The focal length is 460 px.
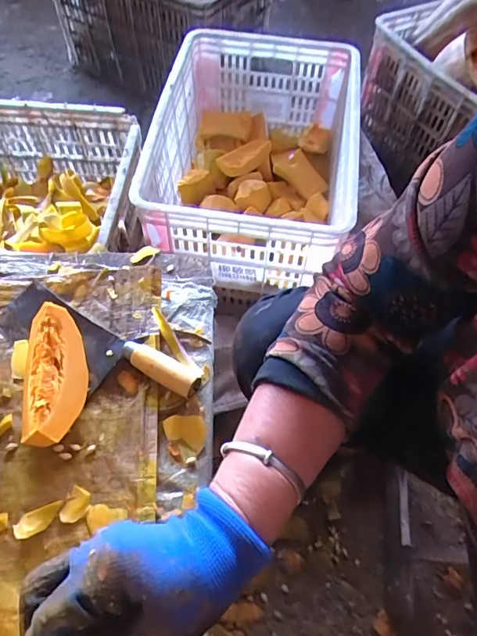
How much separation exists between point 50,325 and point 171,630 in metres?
0.36

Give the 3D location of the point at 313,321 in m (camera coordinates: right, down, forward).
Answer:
(0.055, 0.003, 0.339)

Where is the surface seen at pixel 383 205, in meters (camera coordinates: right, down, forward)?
(0.327, -0.255, 1.037)

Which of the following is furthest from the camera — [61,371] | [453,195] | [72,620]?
[61,371]

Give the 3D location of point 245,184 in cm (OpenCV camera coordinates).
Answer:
(1.6, -28.4, 97.8)

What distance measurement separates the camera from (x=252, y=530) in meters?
0.28

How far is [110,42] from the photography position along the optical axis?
1.19m

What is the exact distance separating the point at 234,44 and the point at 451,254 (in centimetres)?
83.0

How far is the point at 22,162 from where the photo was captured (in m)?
0.95

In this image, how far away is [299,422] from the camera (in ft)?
1.03

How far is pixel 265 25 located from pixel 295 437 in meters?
1.34

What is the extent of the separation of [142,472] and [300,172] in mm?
747

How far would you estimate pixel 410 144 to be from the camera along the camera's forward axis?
1.03m

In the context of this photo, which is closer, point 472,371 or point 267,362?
point 472,371

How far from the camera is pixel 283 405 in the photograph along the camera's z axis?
0.32 metres

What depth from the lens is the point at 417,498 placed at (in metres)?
0.78

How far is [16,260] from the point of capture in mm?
646

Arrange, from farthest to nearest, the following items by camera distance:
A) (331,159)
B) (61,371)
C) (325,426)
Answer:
(331,159) > (61,371) > (325,426)

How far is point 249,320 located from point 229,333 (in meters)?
0.44

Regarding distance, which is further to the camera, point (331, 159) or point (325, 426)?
point (331, 159)

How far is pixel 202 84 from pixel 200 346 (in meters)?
0.70

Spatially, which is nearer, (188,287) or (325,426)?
(325,426)

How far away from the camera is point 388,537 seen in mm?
752
